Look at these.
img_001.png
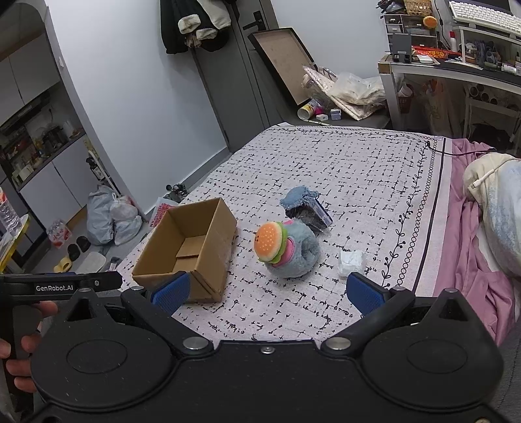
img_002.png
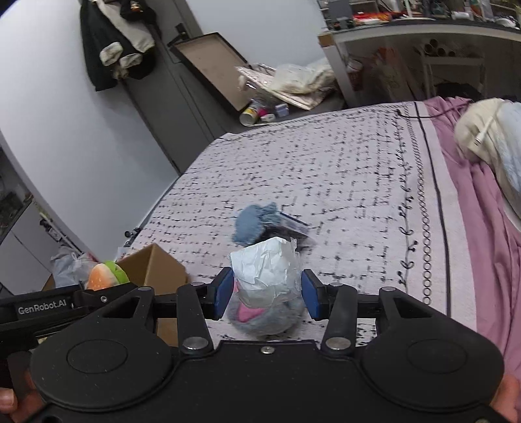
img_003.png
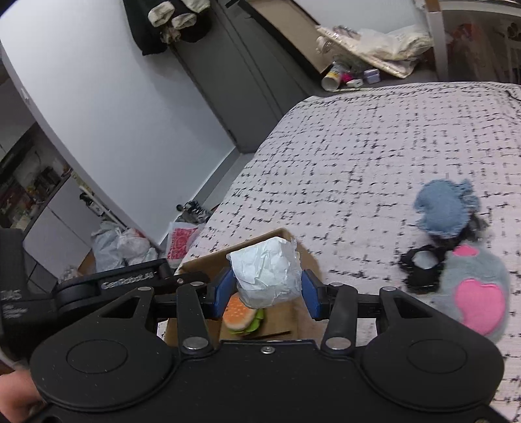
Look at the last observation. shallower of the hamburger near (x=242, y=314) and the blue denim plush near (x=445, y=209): the blue denim plush
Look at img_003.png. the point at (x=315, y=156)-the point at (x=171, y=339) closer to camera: the point at (x=171, y=339)
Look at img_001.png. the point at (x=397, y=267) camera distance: 0.36 m
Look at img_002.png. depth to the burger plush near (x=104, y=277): 0.16 m
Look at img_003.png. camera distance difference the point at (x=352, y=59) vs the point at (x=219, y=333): 0.39 m
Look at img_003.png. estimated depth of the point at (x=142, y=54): 1.03 m
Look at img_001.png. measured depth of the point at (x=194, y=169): 1.81 m
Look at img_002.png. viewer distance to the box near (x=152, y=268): 0.31 m
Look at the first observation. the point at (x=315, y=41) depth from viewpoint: 1.04 m
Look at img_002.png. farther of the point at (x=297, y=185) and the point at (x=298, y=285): the point at (x=297, y=185)
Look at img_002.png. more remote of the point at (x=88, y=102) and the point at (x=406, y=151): the point at (x=88, y=102)
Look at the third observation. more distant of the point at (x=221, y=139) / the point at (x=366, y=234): the point at (x=221, y=139)
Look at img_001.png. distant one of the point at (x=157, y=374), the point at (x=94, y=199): the point at (x=94, y=199)
